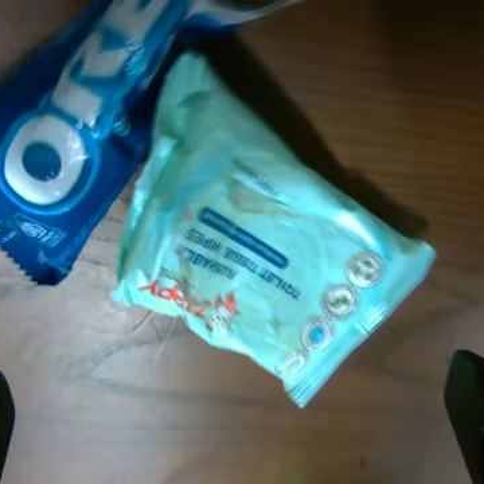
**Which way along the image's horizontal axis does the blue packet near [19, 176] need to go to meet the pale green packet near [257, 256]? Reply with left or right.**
right

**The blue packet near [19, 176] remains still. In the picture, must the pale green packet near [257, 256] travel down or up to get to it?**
up

